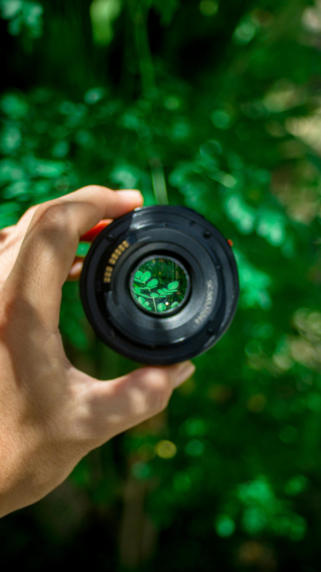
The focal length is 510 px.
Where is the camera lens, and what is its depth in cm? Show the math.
Position in the image: (160, 284)
Opposite edges: (122, 354), (199, 214)
Size in the image = sqrt((199 - 122)^2 + (354 - 214)^2) = 160 px
Physical size ≈ 6.8 cm
Depth = focal length * physical size / size in the image = 510 * 6.8 / 160 = 21.7 cm
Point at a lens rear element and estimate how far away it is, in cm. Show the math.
Position in the image: (159, 285)
Opposite edges: (130, 280), (189, 291)
Size in the image = sqrt((189 - 130)^2 + (291 - 280)^2) = 60 px
Physical size ≈ 2.5 cm
Depth = focal length * physical size / size in the image = 510 * 2.5 / 60 = 21.2 cm
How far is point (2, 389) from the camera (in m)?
0.189
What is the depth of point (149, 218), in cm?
21.7
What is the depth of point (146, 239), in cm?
21.5
